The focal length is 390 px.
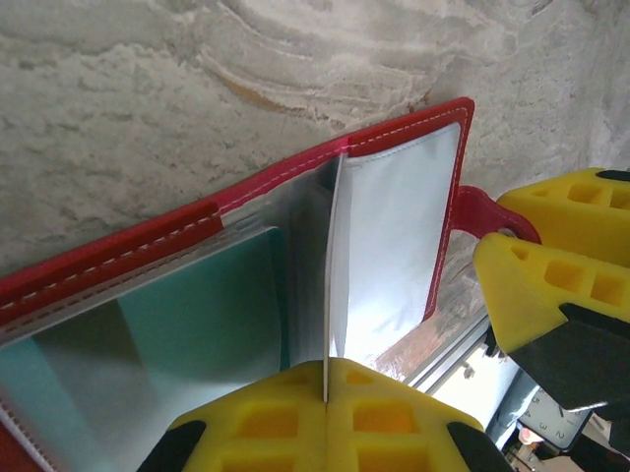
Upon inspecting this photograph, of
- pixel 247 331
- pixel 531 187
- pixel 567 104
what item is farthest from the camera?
pixel 567 104

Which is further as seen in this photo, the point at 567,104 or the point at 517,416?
the point at 517,416

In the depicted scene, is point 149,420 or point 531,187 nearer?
point 149,420

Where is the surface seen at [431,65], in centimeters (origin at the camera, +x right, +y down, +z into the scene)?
(3.3, -5.1, 11.5)

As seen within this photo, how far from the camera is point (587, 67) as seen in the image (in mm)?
214

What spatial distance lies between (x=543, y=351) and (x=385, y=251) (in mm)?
61

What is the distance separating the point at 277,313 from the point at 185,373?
0.029 meters

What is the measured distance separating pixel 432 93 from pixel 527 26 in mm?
60

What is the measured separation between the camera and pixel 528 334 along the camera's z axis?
12.6cm

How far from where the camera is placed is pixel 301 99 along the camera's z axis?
0.087m

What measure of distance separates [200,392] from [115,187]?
62 mm

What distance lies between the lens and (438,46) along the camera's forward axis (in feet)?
0.372

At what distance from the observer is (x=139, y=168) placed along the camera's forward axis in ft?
0.226

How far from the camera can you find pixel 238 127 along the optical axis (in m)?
0.079

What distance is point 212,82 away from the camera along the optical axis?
2.80 inches

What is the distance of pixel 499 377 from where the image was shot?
0.510 metres

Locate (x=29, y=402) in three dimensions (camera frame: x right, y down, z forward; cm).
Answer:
(-5.4, 3.1, 7.1)

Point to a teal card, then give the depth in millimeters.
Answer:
(187, 315), 88 millimeters
